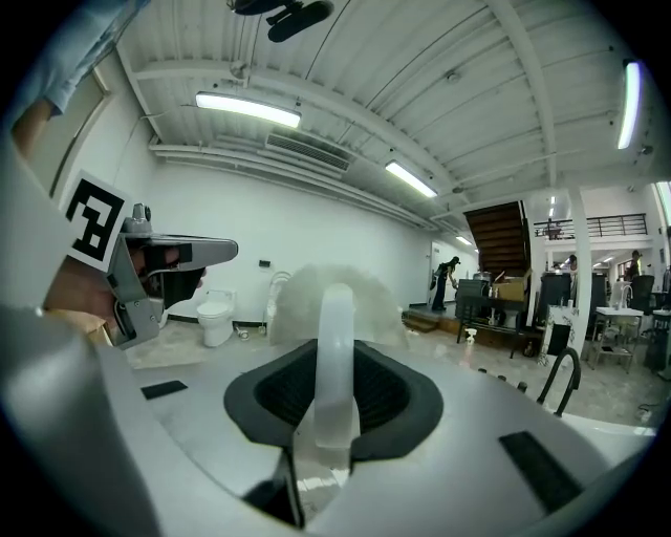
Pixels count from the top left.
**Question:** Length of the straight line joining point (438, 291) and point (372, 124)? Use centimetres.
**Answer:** 410.9 centimetres

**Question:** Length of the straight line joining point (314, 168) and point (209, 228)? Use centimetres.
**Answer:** 194.6 centimetres

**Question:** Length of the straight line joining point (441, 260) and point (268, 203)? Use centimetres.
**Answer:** 550.2 centimetres

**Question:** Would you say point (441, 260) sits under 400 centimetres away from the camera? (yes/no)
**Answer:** No

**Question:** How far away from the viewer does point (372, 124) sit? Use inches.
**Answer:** 56.3 inches

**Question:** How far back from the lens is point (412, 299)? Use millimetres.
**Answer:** 4160 millimetres

